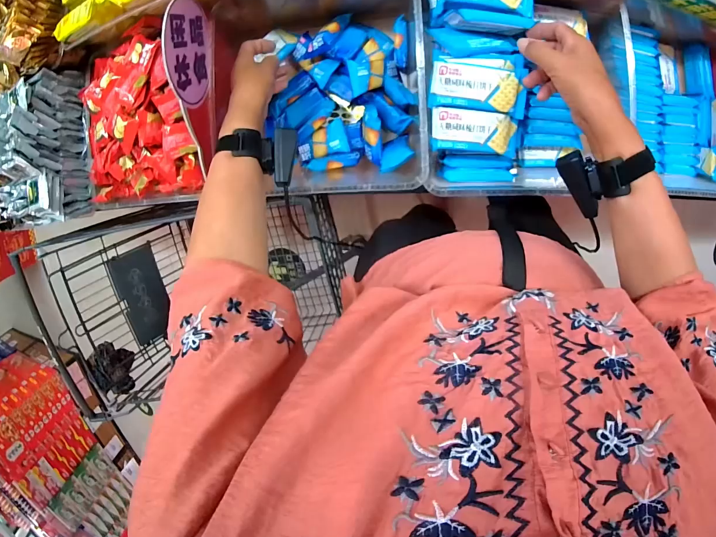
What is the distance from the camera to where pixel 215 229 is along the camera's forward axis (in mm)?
336

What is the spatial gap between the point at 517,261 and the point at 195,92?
1.428 feet

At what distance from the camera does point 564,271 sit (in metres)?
0.322

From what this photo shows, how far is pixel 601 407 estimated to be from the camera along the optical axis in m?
0.154

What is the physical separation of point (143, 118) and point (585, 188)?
0.569 meters

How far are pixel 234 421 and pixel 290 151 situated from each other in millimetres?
321

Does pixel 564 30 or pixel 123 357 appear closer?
pixel 564 30

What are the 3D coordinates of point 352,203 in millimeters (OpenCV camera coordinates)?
(-24, -244, 1330)

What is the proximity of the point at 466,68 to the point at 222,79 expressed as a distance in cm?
35.2

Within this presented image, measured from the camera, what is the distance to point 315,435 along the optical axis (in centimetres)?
17.0

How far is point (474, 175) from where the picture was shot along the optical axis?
0.445 metres

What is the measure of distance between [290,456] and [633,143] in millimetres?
357

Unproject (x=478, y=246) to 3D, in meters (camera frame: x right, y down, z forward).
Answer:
(0.126, -0.022, 0.362)

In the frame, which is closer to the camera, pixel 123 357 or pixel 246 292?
pixel 246 292

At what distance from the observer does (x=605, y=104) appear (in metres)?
0.238

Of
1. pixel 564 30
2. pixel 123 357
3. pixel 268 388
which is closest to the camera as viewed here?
pixel 268 388

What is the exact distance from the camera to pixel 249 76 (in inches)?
15.43

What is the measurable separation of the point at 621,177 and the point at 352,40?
0.425 m

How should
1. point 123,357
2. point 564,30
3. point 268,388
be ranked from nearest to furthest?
point 268,388 < point 564,30 < point 123,357

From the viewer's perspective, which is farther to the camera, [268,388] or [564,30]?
[564,30]

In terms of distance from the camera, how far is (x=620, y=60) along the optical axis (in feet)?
1.234

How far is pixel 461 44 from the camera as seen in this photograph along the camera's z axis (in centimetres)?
33.8

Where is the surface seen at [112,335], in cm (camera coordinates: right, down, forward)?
(-69.4, 20.1, 82.2)
